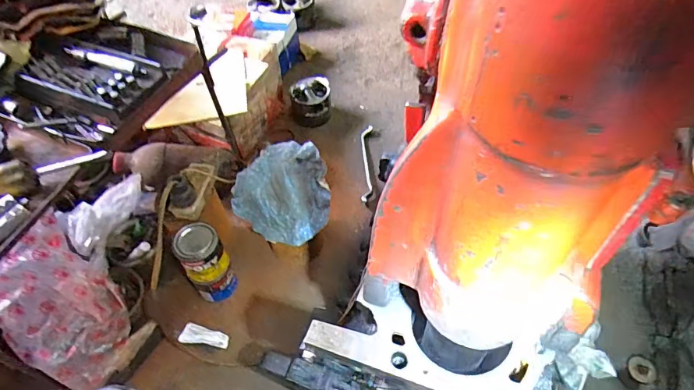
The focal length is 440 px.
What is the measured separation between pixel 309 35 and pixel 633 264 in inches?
38.30

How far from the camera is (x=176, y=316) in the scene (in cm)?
76.4

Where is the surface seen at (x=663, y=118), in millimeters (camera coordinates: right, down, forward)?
(113, -27, 157)

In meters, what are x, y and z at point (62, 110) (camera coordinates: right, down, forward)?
(-0.354, -0.105, 0.547)

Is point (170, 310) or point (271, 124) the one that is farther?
point (271, 124)

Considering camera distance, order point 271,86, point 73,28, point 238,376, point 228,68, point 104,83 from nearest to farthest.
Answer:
point 104,83 → point 73,28 → point 238,376 → point 228,68 → point 271,86

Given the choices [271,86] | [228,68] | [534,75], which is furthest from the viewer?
[271,86]

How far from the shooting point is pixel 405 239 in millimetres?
325

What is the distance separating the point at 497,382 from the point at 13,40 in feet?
2.368

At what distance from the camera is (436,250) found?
12.03 inches

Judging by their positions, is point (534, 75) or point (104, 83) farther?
point (104, 83)

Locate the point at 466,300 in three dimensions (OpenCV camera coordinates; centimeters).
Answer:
(8.0, 7.0, 29.3)

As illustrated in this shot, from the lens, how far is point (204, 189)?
717 mm

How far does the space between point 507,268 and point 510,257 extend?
13mm

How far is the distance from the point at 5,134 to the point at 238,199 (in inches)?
11.84

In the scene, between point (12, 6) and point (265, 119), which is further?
point (265, 119)

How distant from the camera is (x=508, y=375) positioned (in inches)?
15.41

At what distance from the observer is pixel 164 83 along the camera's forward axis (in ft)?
1.887

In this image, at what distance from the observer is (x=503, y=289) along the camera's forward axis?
0.279 m

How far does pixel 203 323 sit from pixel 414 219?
59.8 centimetres

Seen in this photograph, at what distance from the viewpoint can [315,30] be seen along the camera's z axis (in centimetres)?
128.1

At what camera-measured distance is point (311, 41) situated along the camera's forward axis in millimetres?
1240

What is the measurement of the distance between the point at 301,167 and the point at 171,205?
21.2 cm
